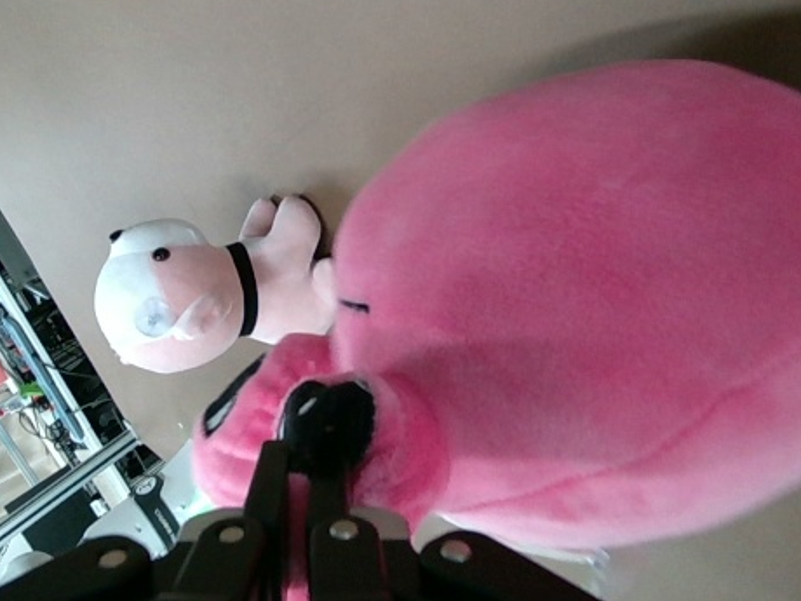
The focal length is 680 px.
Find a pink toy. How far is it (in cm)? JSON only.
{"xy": [617, 328], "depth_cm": 16.7}
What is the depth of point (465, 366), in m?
0.173
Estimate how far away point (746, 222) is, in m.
0.166
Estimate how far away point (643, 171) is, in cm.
17.9
